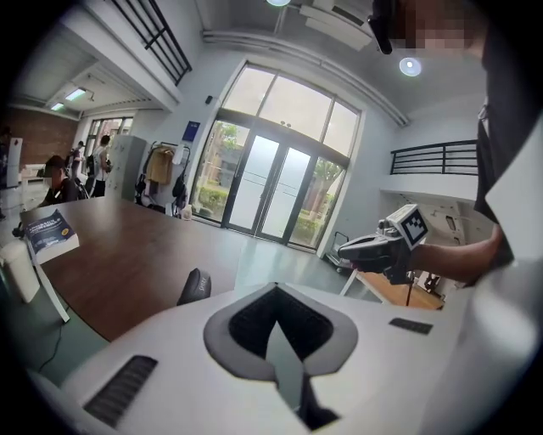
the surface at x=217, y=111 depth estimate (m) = 2.6
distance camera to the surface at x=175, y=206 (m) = 2.2
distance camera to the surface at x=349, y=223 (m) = 3.2
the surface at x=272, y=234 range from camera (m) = 3.3
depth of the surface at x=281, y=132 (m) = 2.9
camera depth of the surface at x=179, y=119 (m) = 2.3
